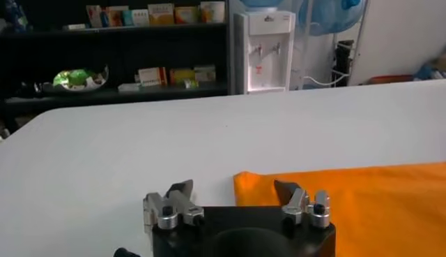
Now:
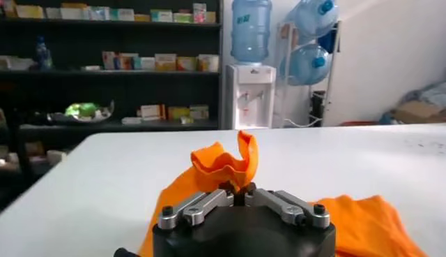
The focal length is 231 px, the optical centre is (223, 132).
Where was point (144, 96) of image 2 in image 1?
[140, 58]
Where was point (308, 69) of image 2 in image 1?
[336, 11]
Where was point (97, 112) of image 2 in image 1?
[89, 79]
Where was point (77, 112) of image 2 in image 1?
[66, 81]
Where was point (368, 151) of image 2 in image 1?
out of view
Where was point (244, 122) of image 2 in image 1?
[258, 82]
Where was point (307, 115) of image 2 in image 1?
[331, 71]
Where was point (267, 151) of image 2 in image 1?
[308, 125]
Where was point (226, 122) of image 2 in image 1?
[237, 85]
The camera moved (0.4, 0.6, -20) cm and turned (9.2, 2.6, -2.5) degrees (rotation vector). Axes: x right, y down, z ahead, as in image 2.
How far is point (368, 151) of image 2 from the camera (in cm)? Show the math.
In image 1: out of view, so can't triangulate
Estimated depth ~ 54.9 cm
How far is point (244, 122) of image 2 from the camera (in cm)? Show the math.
In image 1: (258, 82)
Lens distortion: small
With the camera's turn undone = (258, 82) rotated by (-9.2, -2.6, 2.5) degrees = (248, 121)
Shift in x = 248 - 244 = 4 px, too small to triangulate
Estimated depth ~ 166.8 cm
